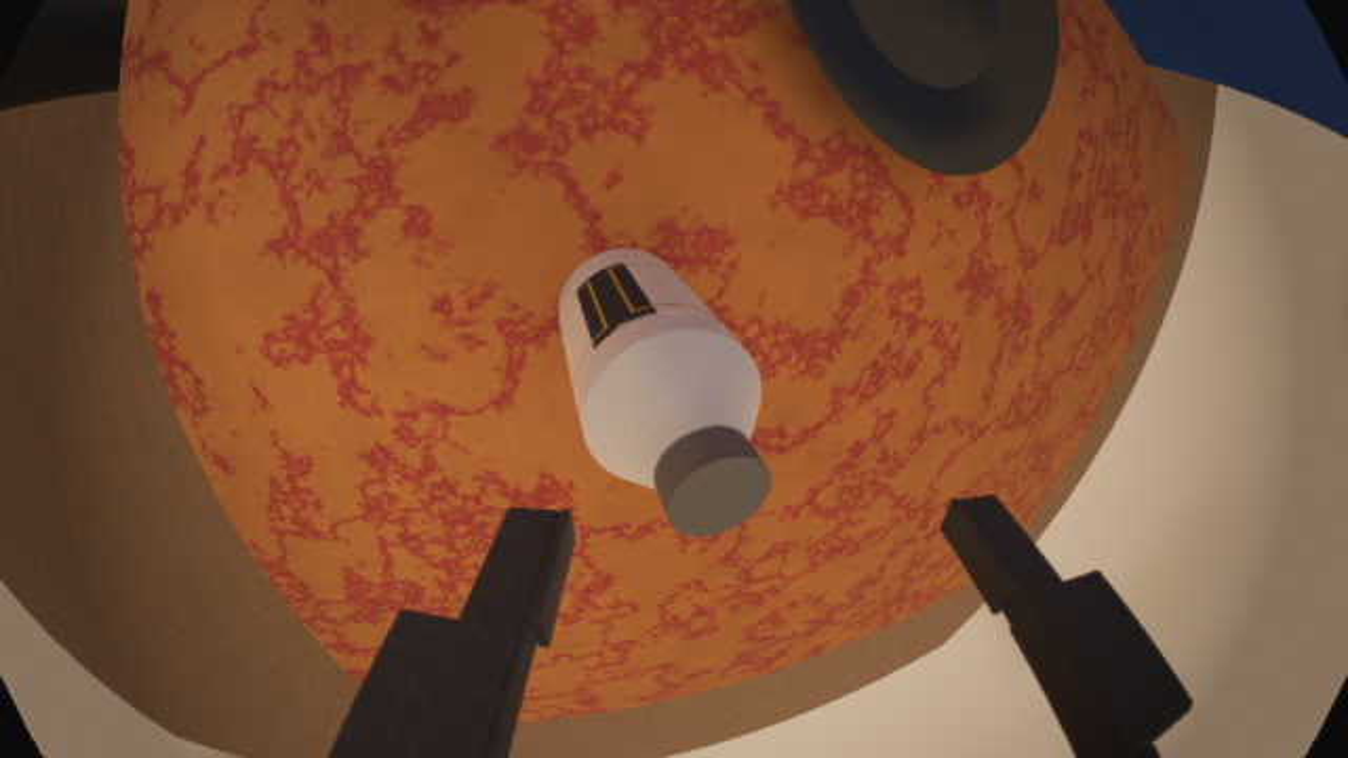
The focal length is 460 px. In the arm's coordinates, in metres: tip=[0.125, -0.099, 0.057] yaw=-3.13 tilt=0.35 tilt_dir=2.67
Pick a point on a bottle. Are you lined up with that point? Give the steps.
Bottle: at (664, 390)
Spot straight below the gripper: (744, 476)
Error right in the picture ≈ -0.014 m
Error up in the picture ≈ 0.013 m
Picture right, in the arm's axes = (cos(yaw), sin(yaw)) = (cos(-3.13), sin(-3.13)) = (-1.000, -0.012)
Picture up, in the arm's axes = (-sin(yaw), cos(yaw)) = (0.012, -1.000)
Move = error right × picture right + error up × picture up = -0.014 × (-1.000, -0.012) + 0.013 × (0.012, -1.000) = (0.014, -0.013) m
New position = tip + move = (0.125, -0.099) + (0.014, -0.013) = (0.139, -0.112) m
Length of the move = √(0.014² + (-0.013)²) = 0.019 m
Lined up (within 0.02 m)? 0.019 < 0.02, so yes
